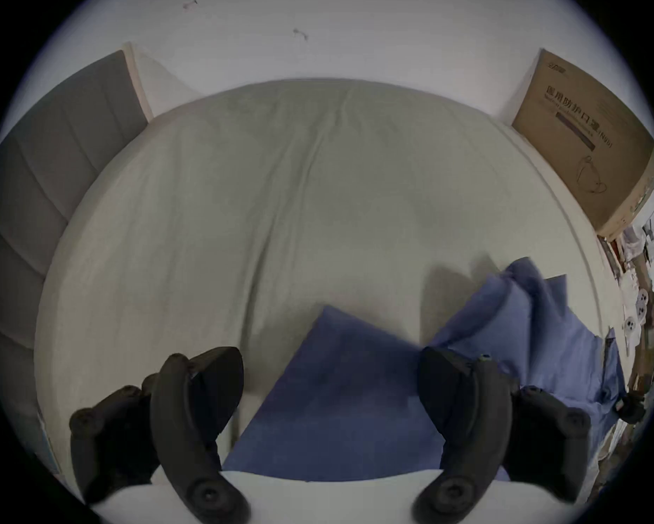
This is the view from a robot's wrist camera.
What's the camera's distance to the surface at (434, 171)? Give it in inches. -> 7.4 in
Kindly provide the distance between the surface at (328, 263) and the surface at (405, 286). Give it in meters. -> 0.052 m
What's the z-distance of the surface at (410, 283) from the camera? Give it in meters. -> 0.123 m
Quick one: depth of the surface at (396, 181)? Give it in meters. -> 0.174 m
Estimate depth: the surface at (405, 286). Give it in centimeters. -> 12.2 cm
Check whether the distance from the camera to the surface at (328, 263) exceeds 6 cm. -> Yes
